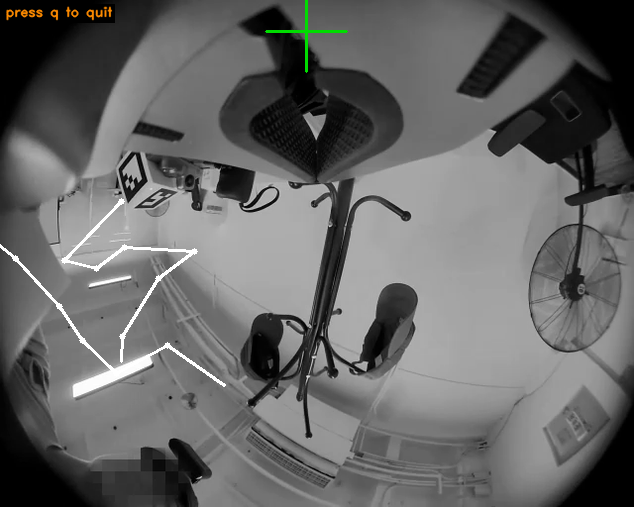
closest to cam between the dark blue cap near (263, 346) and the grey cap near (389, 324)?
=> grey cap
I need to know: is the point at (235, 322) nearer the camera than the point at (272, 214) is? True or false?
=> false
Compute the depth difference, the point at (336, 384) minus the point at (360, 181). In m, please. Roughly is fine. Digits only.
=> 0.3
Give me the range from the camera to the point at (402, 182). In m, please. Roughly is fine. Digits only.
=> 0.9
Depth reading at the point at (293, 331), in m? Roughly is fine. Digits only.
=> 1.5
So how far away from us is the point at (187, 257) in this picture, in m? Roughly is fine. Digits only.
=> 2.5
